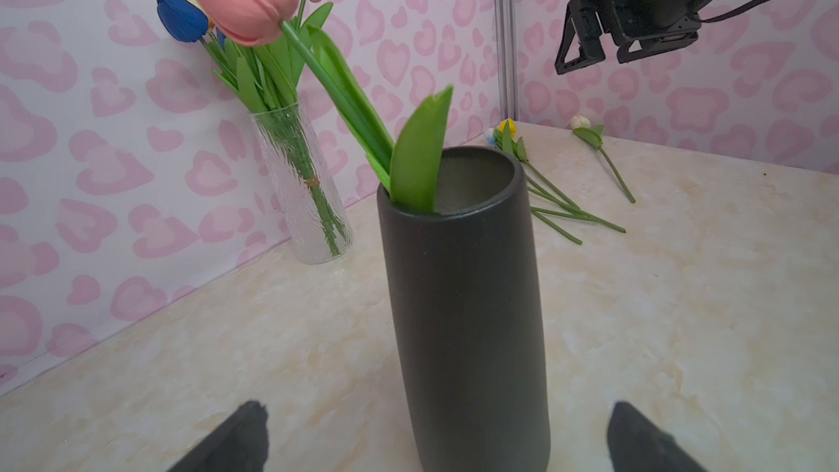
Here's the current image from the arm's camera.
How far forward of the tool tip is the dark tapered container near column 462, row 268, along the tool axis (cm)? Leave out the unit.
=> 6.0
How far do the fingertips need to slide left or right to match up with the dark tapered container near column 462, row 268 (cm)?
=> 1.4 to the right
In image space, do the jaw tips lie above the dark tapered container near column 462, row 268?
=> no
